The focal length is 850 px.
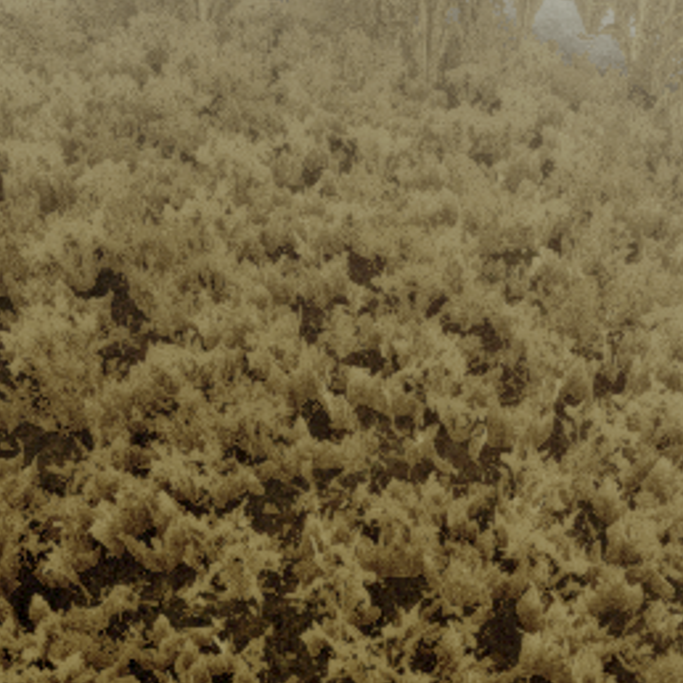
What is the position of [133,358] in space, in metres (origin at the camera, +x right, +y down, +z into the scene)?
(-1.42, 0.12, 6.39)

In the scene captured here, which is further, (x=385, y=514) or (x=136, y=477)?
(x=136, y=477)

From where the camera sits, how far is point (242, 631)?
492 cm

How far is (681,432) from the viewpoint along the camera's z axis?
5583mm

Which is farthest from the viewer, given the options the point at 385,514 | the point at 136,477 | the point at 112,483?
the point at 136,477

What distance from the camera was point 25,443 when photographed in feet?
19.4

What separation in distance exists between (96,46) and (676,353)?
628cm

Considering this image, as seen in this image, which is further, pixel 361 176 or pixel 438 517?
pixel 361 176

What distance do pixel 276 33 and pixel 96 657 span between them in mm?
6708

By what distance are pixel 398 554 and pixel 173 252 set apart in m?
2.79

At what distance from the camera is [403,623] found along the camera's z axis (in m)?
4.37

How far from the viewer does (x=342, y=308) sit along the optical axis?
21.9 feet

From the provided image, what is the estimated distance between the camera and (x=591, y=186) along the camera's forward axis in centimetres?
701

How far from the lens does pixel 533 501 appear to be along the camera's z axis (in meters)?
5.08

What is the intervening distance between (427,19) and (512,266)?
313 centimetres

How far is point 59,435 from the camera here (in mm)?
5923

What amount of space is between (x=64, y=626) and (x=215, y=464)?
3.96 ft

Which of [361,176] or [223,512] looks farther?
[361,176]

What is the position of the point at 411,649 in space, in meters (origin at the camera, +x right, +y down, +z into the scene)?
(0.40, 1.64, 4.55)

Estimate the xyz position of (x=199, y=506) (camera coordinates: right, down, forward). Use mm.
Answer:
(-825, 1017, 5498)

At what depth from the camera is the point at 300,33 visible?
28.2 feet

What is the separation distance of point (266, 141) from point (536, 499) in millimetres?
4007

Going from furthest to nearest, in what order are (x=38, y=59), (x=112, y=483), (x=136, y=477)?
(x=38, y=59)
(x=136, y=477)
(x=112, y=483)
